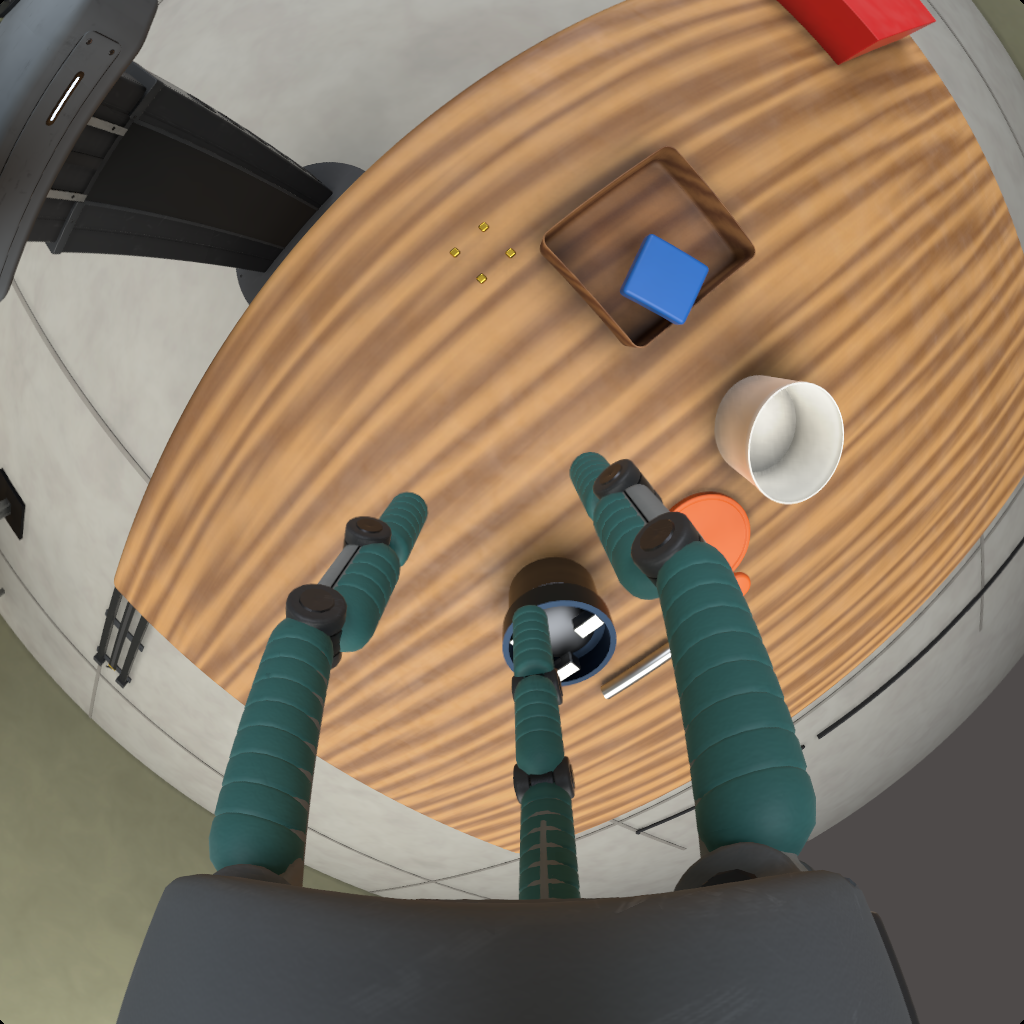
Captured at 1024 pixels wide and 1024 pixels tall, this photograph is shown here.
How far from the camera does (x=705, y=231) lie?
0.334 meters

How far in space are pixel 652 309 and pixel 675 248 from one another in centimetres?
5.8

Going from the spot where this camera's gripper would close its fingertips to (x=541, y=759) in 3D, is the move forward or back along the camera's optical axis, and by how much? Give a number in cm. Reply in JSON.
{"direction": "back", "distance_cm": 4.8}

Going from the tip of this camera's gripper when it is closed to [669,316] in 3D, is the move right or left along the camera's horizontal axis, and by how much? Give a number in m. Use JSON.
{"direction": "right", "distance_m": 0.131}

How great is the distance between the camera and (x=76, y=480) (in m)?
1.276

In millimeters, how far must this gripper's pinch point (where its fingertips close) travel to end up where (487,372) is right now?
274

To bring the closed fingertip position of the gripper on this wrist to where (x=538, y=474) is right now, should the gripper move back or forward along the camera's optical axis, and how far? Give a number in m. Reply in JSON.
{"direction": "forward", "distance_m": 0.271}

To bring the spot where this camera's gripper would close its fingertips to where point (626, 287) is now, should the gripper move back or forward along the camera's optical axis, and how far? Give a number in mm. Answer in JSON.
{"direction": "forward", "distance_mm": 143}

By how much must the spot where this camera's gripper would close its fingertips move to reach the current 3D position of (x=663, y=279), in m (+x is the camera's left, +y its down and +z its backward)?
(-0.124, -0.204, -0.138)

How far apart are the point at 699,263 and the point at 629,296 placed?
7.0 cm

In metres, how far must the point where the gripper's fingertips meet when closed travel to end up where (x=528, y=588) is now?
0.273

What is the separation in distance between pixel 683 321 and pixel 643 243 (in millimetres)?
74

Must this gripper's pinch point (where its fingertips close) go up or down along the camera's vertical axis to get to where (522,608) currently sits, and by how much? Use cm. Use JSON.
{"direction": "down", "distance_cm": 2.8}

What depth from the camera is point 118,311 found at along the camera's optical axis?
1.022 m

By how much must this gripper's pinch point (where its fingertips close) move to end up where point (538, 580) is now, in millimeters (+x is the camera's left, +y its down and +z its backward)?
(-28, 54, -268)

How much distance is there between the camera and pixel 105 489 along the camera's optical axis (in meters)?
1.298

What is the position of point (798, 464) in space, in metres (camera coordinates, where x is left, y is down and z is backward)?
(-0.310, -0.051, -0.398)

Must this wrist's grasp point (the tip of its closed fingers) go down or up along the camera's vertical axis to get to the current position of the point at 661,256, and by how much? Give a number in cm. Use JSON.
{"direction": "up", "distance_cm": 22.2}

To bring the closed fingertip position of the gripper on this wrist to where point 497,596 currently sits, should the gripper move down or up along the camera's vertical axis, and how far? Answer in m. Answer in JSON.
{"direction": "down", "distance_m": 0.082}

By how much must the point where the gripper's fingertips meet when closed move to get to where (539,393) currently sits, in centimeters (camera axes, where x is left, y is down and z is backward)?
(-2.7, -12.8, -23.8)
